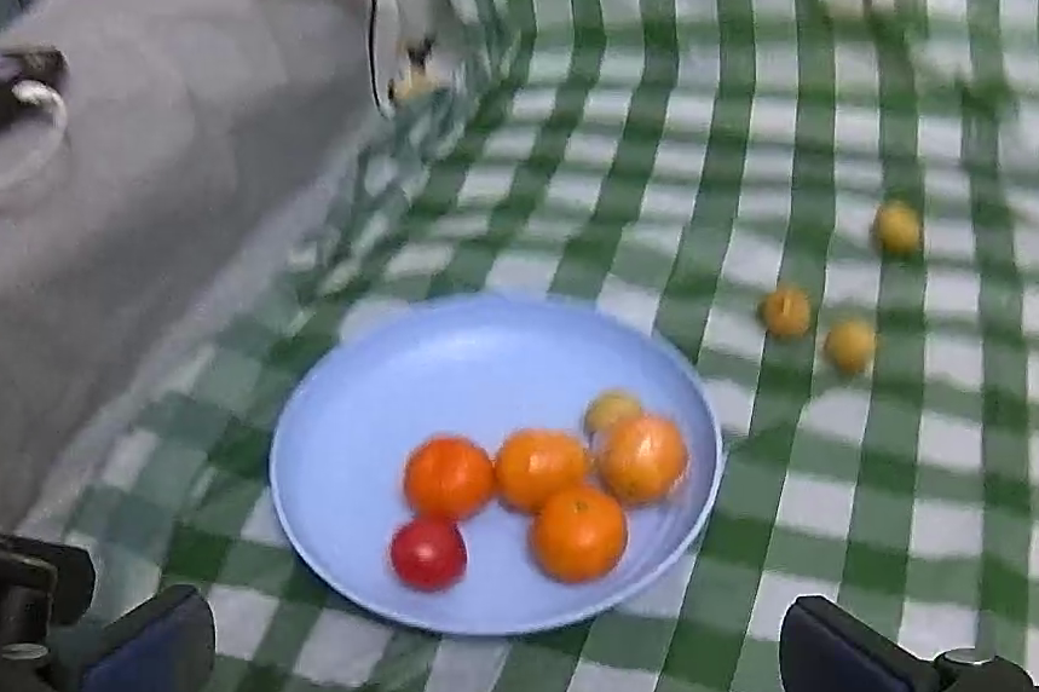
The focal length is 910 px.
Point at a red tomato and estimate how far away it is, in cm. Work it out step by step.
Location: (428, 551)
Edges: (390, 554), (466, 554)
Apparent size = 466 - 390 = 76 px
Real size ≈ 3.1 cm
Depth = focal length × real size / apparent size = 910 × 3.1 / 76 = 37.1 cm
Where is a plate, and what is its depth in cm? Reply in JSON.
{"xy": [489, 365], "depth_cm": 45.2}
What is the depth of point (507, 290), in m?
0.473
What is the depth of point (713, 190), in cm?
56.2
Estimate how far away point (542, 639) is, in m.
0.347
